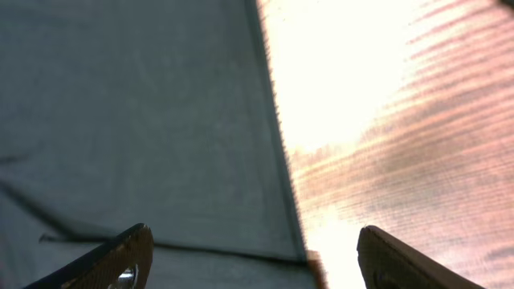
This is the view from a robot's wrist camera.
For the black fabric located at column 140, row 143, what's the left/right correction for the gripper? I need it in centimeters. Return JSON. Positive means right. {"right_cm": -11.1}
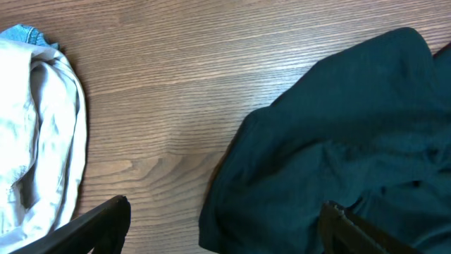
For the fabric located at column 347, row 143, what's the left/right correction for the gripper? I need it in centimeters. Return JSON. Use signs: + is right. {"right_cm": 13.6}
